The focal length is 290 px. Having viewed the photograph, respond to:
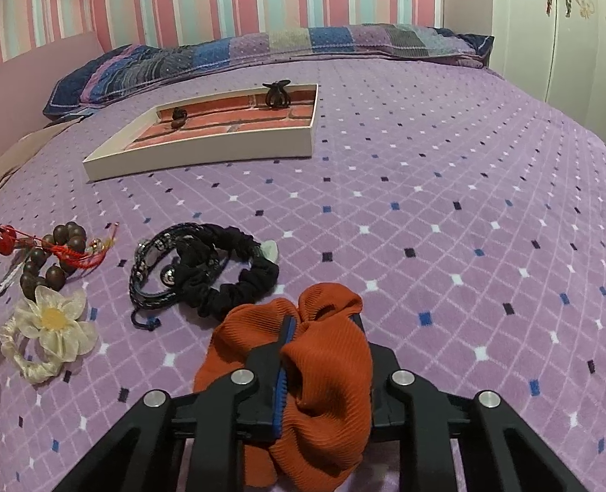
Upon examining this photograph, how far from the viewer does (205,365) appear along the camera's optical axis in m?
0.120

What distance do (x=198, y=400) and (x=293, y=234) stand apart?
0.479ft

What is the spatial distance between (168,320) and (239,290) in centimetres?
5.2

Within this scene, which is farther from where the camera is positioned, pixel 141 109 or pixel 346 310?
pixel 141 109

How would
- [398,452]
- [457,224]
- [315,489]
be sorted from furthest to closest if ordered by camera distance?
[457,224] > [398,452] > [315,489]

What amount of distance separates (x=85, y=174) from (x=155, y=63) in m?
0.999

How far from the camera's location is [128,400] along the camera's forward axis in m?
0.116

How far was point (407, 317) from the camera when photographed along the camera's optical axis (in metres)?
0.140

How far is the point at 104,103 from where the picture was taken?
1.005m

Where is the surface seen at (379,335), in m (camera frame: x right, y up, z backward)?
(0.038, -0.044, -0.135)

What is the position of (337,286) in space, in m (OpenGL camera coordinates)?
(0.016, -0.018, -0.131)

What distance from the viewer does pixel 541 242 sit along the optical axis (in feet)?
0.545

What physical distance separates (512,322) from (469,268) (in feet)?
0.151

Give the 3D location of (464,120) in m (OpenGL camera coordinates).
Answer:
(0.255, 0.203, -0.376)

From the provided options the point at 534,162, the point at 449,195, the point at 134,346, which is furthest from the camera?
the point at 534,162

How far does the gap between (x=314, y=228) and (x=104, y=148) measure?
38.5cm

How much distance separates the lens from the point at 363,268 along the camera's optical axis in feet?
0.560

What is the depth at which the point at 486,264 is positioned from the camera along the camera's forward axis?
15.9 centimetres

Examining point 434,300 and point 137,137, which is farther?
point 137,137

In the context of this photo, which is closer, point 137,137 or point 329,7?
point 137,137

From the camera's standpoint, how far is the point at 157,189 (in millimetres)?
276

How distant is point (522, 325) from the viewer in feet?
0.399

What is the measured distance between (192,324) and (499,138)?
1.419 feet
